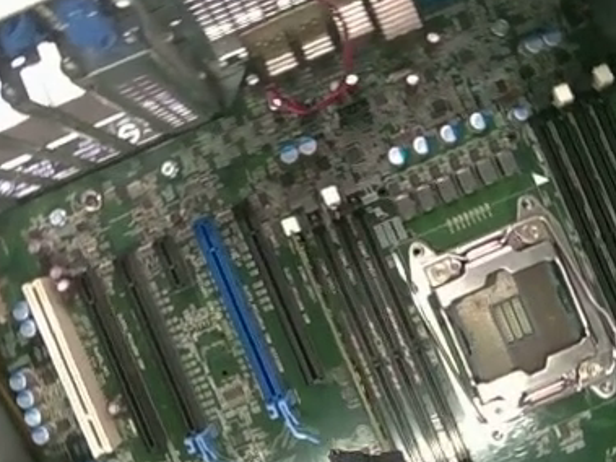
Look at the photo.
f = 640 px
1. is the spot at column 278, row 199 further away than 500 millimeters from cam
No.
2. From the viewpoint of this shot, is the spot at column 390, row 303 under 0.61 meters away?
Yes.
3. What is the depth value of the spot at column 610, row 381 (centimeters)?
It's about 29.2 centimeters away.
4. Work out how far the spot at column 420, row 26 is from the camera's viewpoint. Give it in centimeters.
Somewhere near 27.4 centimeters.
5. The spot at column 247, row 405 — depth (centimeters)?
About 30.4 centimeters from the camera.
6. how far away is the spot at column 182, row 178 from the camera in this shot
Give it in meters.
It's about 0.309 meters away.
